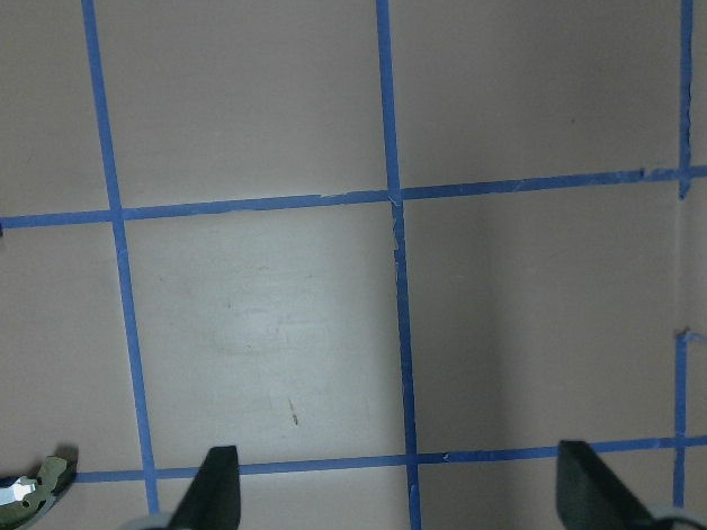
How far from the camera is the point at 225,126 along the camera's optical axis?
17.32 inches

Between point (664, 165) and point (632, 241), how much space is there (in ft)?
0.22

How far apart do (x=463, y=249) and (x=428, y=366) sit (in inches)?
4.27

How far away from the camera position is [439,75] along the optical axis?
0.43m

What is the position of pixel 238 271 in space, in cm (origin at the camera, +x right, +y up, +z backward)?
(-10.1, -0.6, -45.6)

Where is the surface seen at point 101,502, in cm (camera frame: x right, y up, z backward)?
(-23.6, -22.3, -48.8)

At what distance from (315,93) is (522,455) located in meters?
0.37

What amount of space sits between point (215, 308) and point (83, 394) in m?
0.15

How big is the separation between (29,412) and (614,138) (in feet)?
1.87

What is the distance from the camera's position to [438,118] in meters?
0.44

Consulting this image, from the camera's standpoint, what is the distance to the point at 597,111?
43.2 centimetres

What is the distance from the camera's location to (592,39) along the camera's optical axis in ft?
1.39

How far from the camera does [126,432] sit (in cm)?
47.8

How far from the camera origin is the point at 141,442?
479 millimetres

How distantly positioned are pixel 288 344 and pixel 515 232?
0.22 meters

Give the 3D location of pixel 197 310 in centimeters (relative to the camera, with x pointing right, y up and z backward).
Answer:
(-13.8, -4.0, -46.1)

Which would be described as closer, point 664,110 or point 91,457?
point 664,110

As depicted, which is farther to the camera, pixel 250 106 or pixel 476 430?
pixel 476 430

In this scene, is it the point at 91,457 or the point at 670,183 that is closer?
the point at 670,183

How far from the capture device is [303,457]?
1.570 ft

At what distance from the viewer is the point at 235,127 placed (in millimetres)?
440
